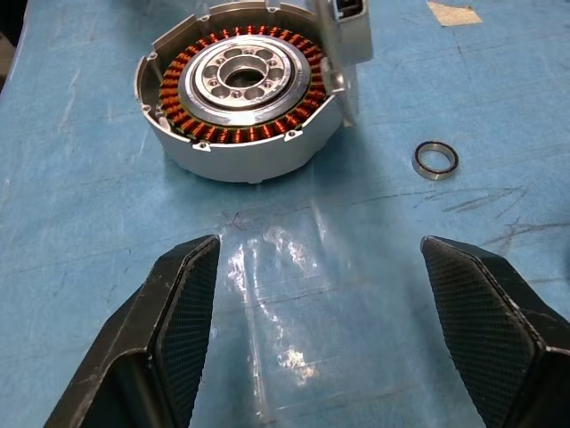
Is pixel (467, 100) nearer to the camera than pixel (74, 248), or the other way round?
Pixel (74, 248), I think.
What's the depth to pixel (255, 80) in m?
Estimated at 0.166 meters.
Depth to pixel (233, 80), please. Measure in m.
0.162 meters from the camera.
Is pixel (35, 36) less than 0.1 meters from the camera?
No.
Would you say pixel (115, 100) sits under 0.08 meters away from the camera?
No.
How far does the camera sit from pixel (357, 276) in m?
The depth is 0.137 meters.
Find the real distance, not the image one, between pixel (74, 248) and pixel (233, 80). Measure in m.
0.104 meters or so.
